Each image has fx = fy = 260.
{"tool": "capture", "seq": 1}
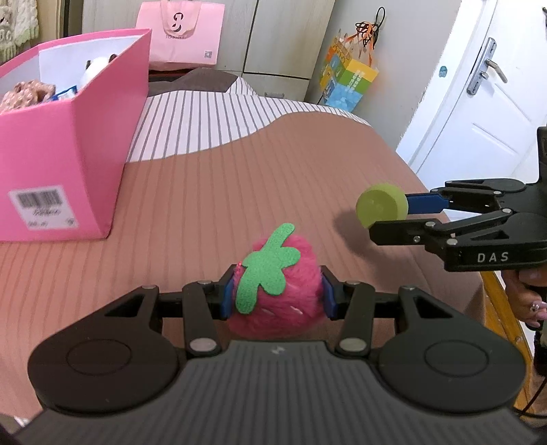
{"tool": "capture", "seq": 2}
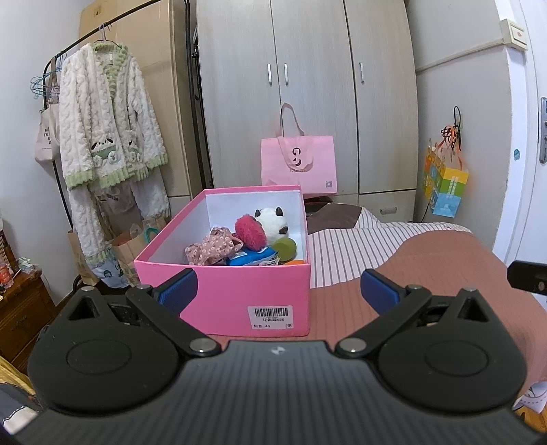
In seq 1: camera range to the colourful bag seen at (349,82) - 0.710 m
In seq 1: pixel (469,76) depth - 0.509 m
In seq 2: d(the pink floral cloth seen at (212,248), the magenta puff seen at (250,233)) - 0.063 m
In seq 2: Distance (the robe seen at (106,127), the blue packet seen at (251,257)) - 0.860 m
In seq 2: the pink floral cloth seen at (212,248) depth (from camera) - 0.355 m
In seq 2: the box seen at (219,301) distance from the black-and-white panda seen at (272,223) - 0.219 m
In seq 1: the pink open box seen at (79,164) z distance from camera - 0.105 m
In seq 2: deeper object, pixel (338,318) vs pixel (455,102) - pixel (455,102)
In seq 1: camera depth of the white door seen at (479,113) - 0.609 m
